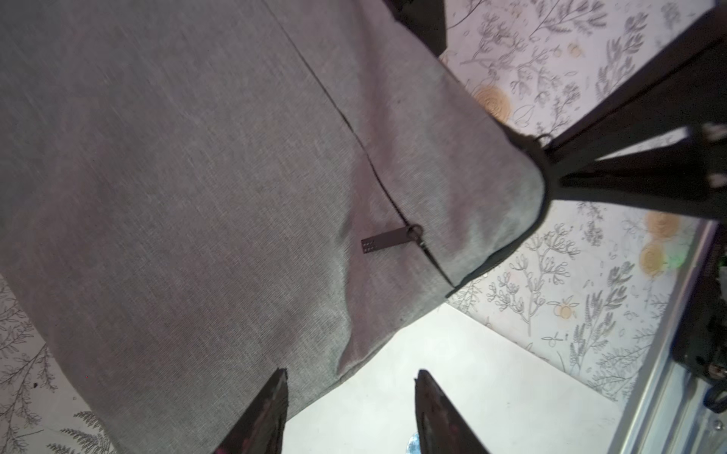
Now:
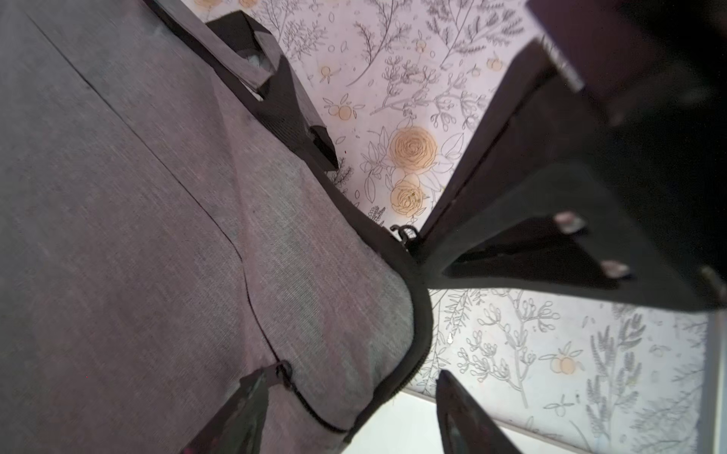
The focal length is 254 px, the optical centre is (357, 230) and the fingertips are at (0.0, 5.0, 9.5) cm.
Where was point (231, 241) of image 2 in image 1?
[353, 131]
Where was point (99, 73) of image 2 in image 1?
out of view
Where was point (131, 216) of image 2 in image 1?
[255, 86]
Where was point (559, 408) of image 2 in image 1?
[552, 341]
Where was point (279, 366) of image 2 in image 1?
[410, 228]
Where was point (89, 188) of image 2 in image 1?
[215, 47]
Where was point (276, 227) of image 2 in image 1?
[419, 119]
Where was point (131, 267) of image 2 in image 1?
[254, 133]
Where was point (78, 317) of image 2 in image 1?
[202, 166]
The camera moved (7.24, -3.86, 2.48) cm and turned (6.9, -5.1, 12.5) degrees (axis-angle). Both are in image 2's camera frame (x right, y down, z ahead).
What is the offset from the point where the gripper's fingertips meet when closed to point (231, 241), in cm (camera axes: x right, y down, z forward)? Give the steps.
Match in image 1: (353, 131)
Lens distortion: small
Without the rotation = (353, 131) rotated by (-6.9, 5.1, -12.5) degrees = (358, 165)
Disparity in x = 358 - 231 = 127 px
Pixels from centre = 358 - 357 = 1 px
Depth = (focal length * move right - pixels from centre * move ahead) / disparity = (254 * 7.24 - 1 * 2.48) / 127 = (1838.96 - 2.48) / 127 = 1836.48 / 127 = 14.5 cm
Right of the camera = (x - centre x) * depth / focal length = (231 - 357) * 14.5 / 254 = -7.2 cm
Down from the camera = (y - centre y) * depth / focal length = (241 - 230) * 14.5 / 254 = 0.6 cm
Offset = (right, down, depth) - fingertips = (-7.2, 0.6, 14.5) - (0.0, 5.0, 9.5) = (-7.2, -4.4, 5.0) cm
Between the fingers? no
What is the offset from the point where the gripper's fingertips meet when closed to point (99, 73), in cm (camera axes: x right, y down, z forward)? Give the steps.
Match in image 1: out of view, so can't triangulate
Depth by eye ~ 14.4 cm
Right of the camera ~ -14.7 cm
Down from the camera ~ -8.4 cm
Offset = (right, down, depth) - fingertips = (-14.7, -8.4, 14.4) - (0.0, 5.0, 9.5) = (-14.7, -13.4, 4.9) cm
Between the fingers? no
